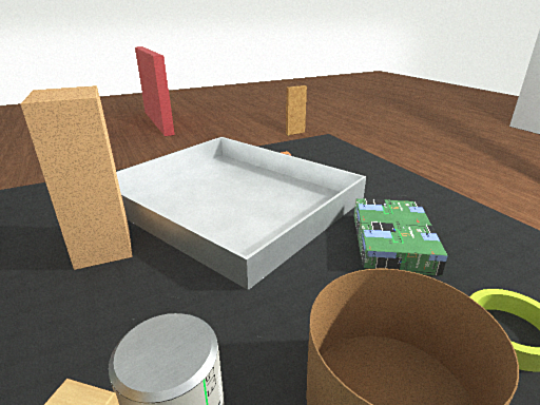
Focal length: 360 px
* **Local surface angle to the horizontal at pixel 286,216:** 0 deg
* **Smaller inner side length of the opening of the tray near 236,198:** 31 cm
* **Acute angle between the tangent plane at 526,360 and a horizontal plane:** 90 deg
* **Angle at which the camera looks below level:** 28 deg
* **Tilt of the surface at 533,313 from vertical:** 0 deg
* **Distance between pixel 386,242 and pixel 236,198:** 30 cm
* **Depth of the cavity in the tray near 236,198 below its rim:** 4 cm
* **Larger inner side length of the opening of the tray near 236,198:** 37 cm
